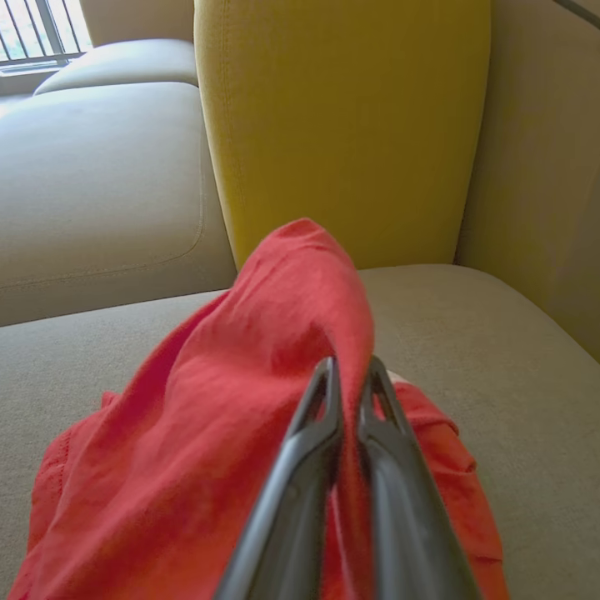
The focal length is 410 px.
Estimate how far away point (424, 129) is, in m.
0.429
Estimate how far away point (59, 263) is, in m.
0.495
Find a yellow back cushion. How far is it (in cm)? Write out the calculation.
Position in the image: (342, 125)
Edges: (207, 134), (479, 134)
Apparent span = 479 - 207 = 272 px
True span ~ 29.2 cm
Distance from the camera = focal length * true span / apparent span = 410 * 29.2 / 272 = 44.0 cm
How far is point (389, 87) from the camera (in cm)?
40.1
